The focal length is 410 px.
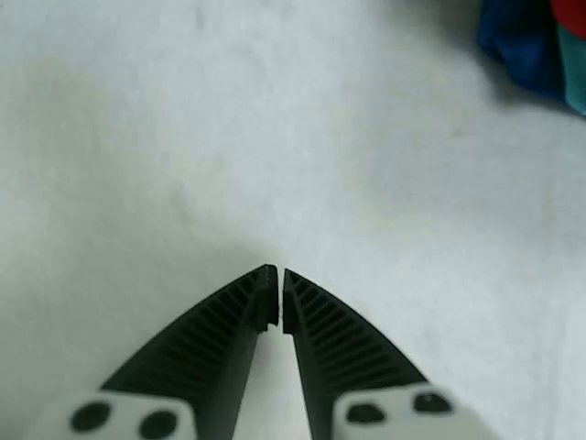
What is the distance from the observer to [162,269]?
0.444 feet

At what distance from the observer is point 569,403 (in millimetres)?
131

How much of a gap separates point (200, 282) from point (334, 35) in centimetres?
9.6

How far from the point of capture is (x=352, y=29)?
144mm

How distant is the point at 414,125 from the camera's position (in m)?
0.14

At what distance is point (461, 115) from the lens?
0.463 ft

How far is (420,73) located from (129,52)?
10.1 cm

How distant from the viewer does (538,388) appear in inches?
5.17

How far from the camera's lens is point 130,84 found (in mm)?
142

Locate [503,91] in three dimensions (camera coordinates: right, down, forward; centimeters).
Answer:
(6.9, -4.4, 14.2)

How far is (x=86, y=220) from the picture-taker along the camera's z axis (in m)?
0.14

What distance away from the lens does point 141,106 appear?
5.56 inches

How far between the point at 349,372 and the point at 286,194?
67 mm

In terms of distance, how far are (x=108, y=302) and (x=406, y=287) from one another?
9.7 cm

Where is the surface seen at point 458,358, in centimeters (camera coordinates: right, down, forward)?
(5.0, 4.4, 13.2)

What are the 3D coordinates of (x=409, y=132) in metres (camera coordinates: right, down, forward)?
(0.037, -0.030, 0.140)

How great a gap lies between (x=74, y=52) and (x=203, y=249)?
8.2cm

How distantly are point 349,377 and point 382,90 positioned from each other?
0.319 ft
